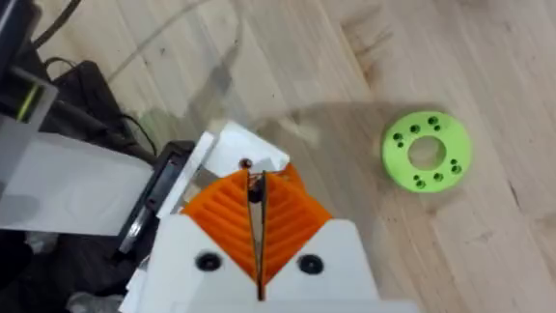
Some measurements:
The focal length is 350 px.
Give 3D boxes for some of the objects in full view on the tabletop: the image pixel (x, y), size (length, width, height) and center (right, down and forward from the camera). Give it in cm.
1. green plastic ring: [457, 158], [8.7, 8.7, 2.1], [15.8, -0.5, 39.9] cm

